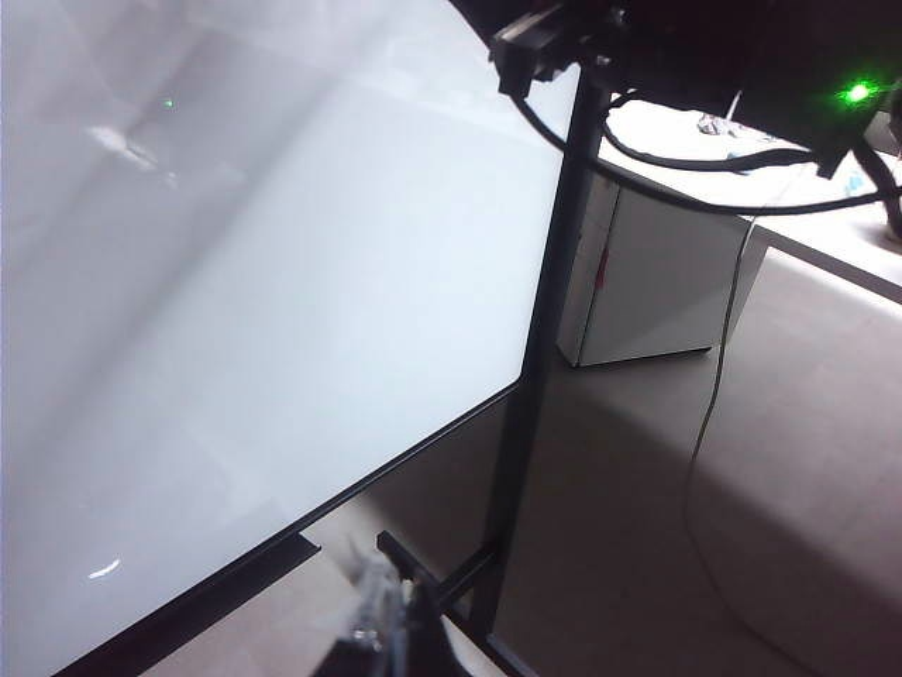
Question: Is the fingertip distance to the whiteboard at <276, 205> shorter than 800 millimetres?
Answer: Yes

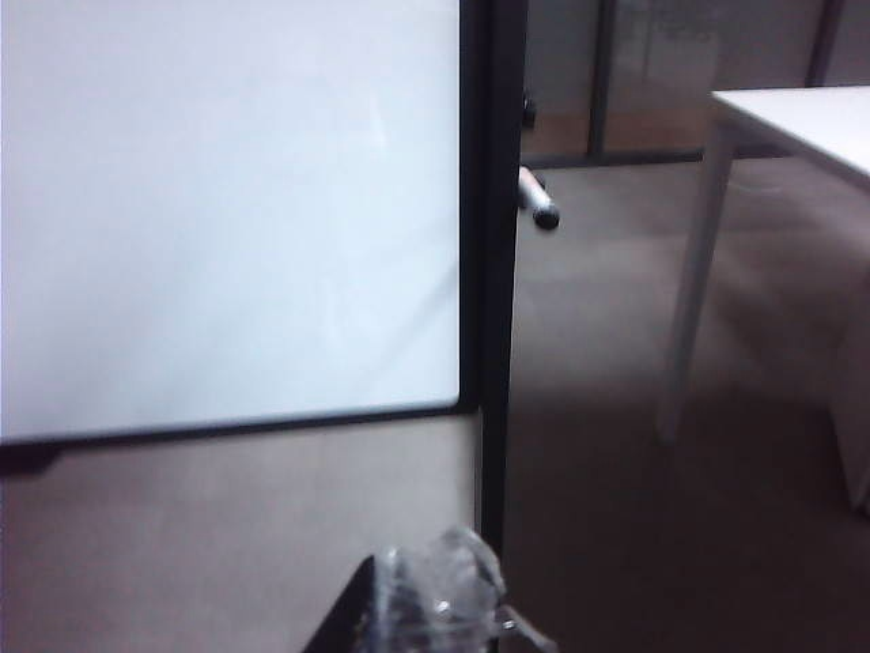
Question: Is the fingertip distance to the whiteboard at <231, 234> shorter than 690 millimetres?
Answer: Yes

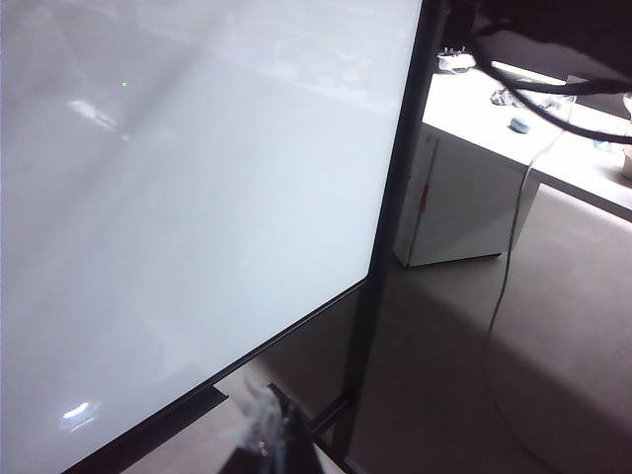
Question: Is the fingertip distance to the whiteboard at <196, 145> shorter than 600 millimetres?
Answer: Yes

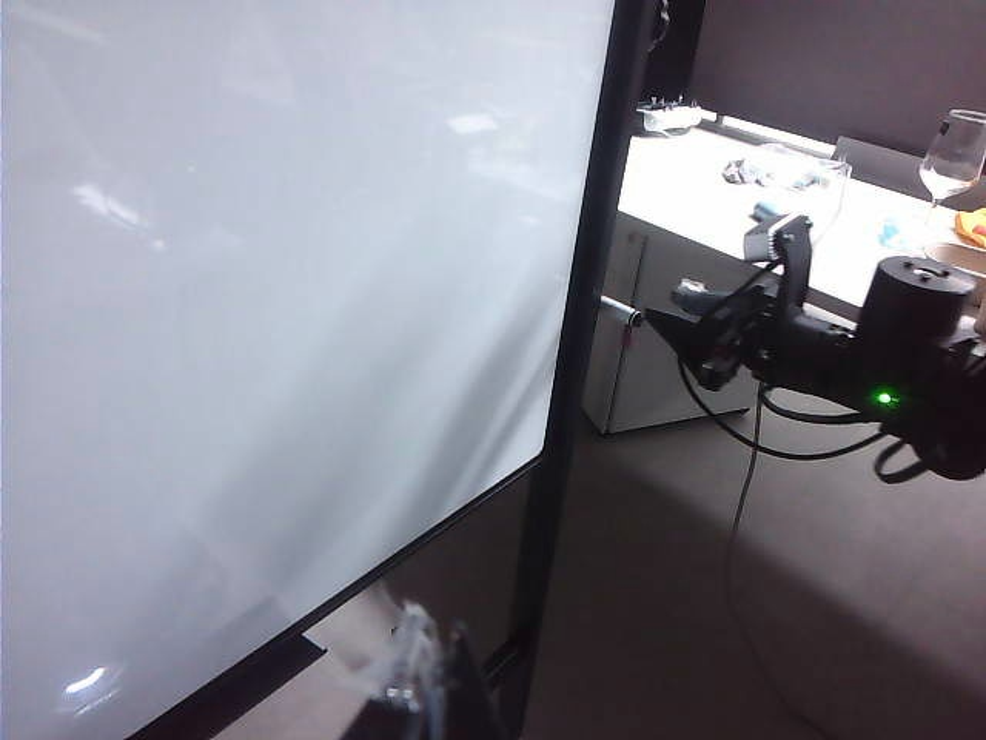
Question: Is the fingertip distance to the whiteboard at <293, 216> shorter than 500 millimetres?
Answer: Yes

